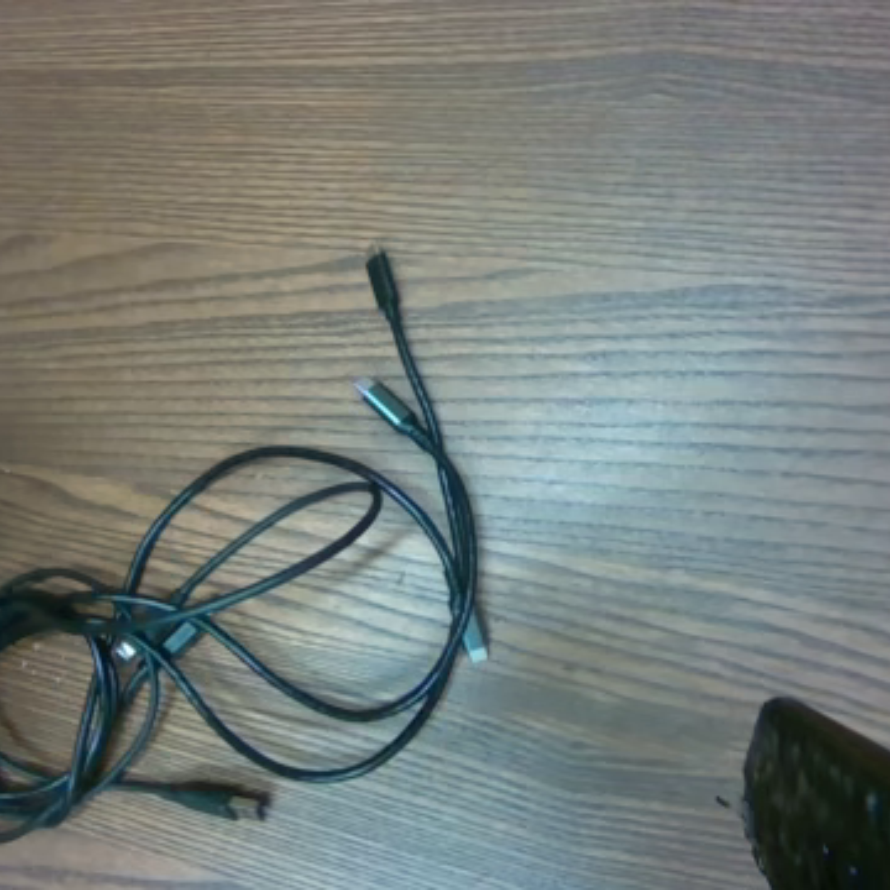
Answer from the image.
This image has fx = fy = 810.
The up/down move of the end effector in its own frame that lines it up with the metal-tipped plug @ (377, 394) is 6 cm down.
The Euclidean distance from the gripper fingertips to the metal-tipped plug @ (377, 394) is 26 cm.
